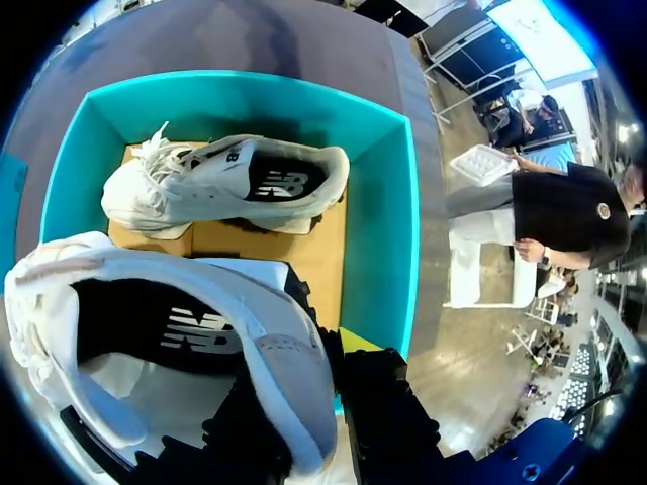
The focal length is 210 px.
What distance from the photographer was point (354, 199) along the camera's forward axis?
0.289m

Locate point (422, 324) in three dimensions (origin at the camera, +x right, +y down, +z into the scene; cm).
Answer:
(19.9, 15.4, 37.2)

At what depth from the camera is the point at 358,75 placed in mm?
338

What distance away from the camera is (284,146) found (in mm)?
190

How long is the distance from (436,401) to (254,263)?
242.1 centimetres

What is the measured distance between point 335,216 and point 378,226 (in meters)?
0.083

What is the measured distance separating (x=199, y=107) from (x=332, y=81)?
10.64 inches

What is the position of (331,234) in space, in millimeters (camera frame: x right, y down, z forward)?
(13, -17, 298)

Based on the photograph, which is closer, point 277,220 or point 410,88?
point 277,220

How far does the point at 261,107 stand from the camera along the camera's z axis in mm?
179

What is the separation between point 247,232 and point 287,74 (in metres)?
0.293

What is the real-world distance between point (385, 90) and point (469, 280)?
1.069 metres

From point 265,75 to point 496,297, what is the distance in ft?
9.555

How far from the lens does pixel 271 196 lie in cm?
23.0

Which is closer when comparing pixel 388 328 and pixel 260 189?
pixel 388 328

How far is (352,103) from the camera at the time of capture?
17.2 cm

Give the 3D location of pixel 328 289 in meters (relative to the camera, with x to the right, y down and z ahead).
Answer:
(0.008, 0.058, 0.293)

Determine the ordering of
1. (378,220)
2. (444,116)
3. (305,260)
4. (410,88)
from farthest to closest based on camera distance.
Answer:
(444,116)
(410,88)
(305,260)
(378,220)

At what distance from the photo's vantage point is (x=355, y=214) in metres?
0.283

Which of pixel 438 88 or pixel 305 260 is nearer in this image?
pixel 305 260

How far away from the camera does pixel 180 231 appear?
0.712ft

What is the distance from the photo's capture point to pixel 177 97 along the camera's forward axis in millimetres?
136

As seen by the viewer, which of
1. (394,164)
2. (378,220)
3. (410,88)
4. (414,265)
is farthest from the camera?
(410,88)
